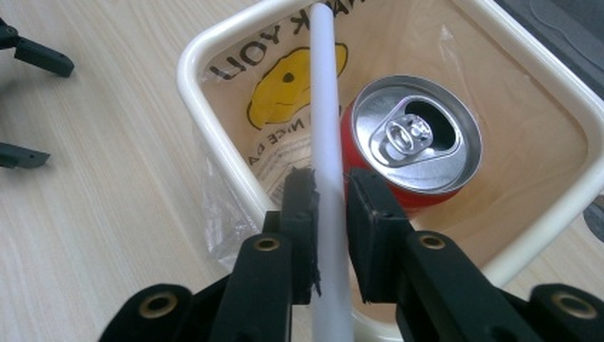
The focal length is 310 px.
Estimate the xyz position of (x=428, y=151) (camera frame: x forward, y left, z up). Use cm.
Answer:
(12.0, -4.9, 0.7)

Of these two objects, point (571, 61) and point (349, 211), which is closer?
point (349, 211)

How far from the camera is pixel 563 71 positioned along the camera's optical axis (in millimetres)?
145

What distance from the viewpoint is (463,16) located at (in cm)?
16.9

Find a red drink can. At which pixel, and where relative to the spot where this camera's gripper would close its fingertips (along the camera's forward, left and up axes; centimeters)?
(409, 140), offset (0.8, -3.3, 1.8)

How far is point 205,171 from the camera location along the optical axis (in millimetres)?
270

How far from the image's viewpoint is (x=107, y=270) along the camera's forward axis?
238 mm

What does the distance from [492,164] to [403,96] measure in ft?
0.364

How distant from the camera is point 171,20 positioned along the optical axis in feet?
1.086

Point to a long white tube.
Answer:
(324, 107)

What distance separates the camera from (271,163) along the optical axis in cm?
27.0

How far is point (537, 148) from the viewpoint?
168 millimetres

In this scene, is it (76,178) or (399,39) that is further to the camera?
(76,178)

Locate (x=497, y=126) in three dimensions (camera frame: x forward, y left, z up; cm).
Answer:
(18.5, -11.8, 2.7)

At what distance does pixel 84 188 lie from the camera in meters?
0.260

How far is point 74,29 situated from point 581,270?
1.735ft

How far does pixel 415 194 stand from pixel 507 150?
0.111 m

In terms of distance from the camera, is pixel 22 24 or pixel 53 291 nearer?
pixel 53 291

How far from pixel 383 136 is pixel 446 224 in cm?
16.0
